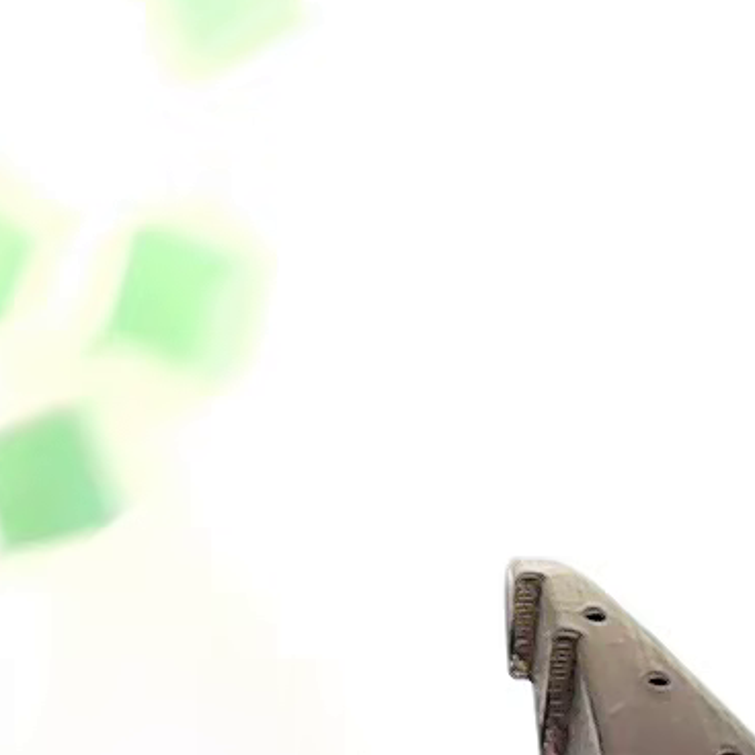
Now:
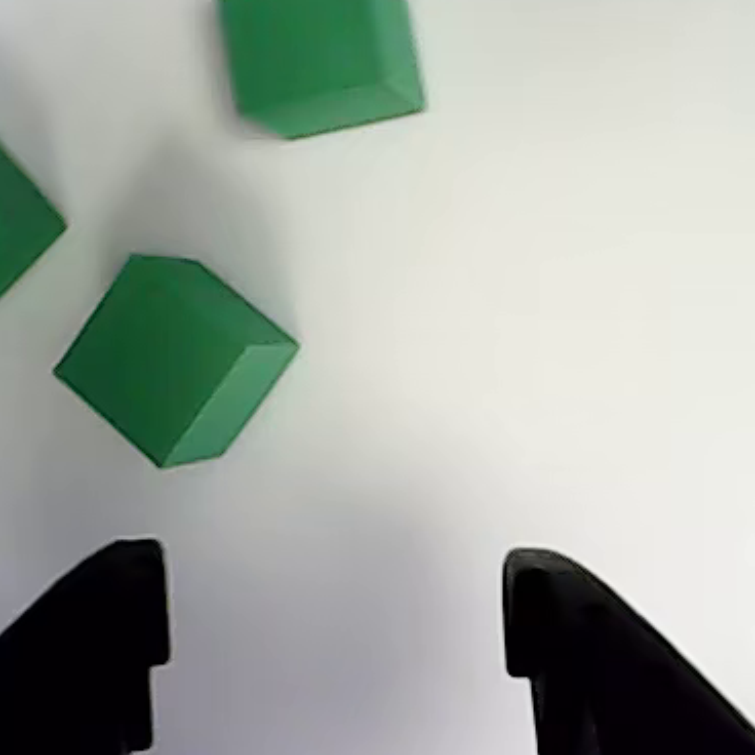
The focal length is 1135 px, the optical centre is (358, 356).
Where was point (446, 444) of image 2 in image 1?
[407, 325]
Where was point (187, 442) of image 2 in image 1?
moved
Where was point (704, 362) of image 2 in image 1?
[611, 174]
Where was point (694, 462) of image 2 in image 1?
[634, 268]
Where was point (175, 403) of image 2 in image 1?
moved
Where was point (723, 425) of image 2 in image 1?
[649, 226]
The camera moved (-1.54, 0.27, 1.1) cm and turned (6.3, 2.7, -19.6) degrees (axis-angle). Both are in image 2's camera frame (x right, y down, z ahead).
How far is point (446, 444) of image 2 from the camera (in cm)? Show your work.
In image 1: (407, 325)
Lens distortion: small
Without the rotation = (407, 325) rotated by (-6.3, -2.7, 19.6) degrees = (341, 457)
Shift in x = 341 − 446 = -105 px
Pixels from centre = 341 − 358 = -17 px
Depth = (focal length × move right − pixels from centre × move ahead) ÷ shift = (1135 × (-1.54) − (-17) × 1.1) ÷ (-105) = (-1747.9 − (-18.7)) ÷ (-105) = -1729.2 ÷ (-105) = 16.5 cm
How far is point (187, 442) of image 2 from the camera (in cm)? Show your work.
In image 1: it moved, so can't triangulate
Depth by eye ≈ 14.7 cm
